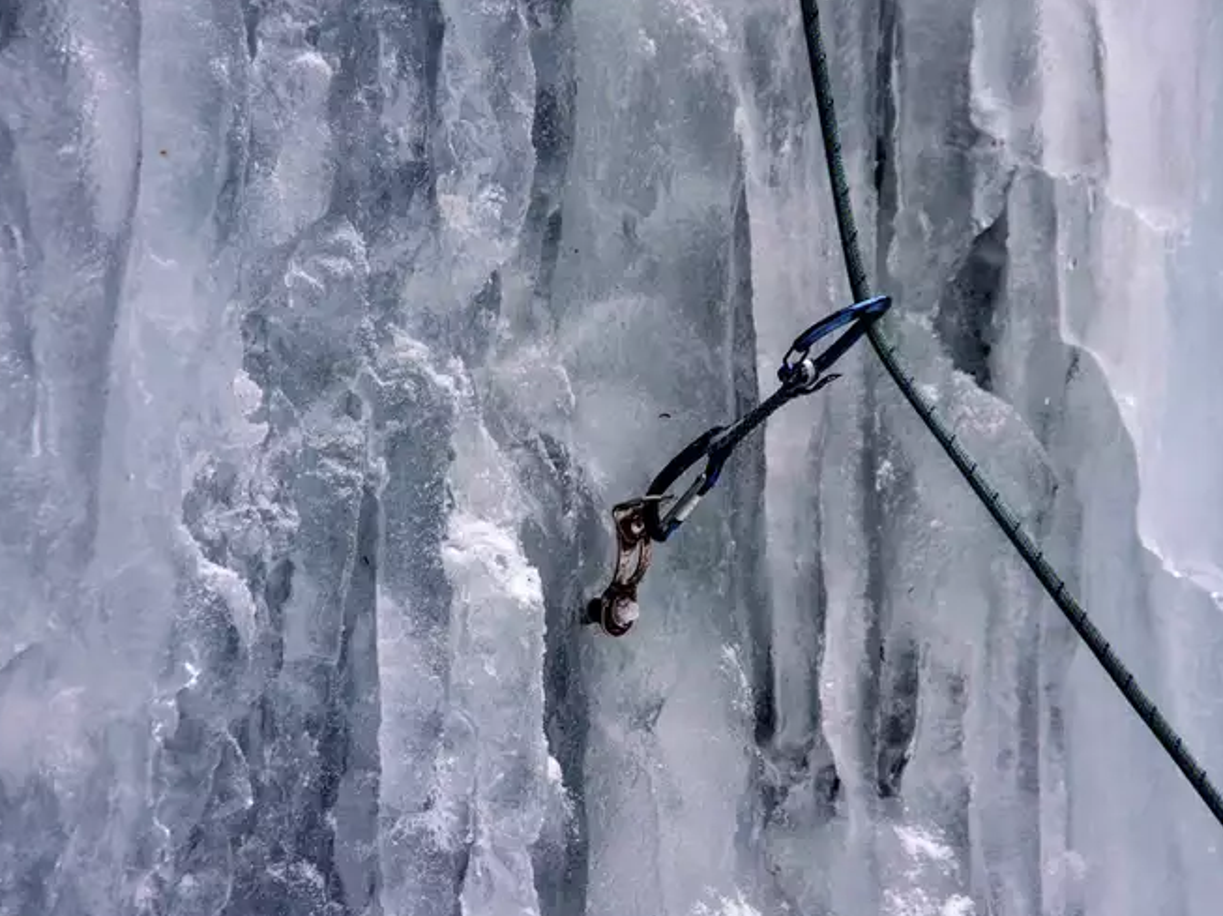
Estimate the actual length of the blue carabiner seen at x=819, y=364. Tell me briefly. Around 9.0 cm long.
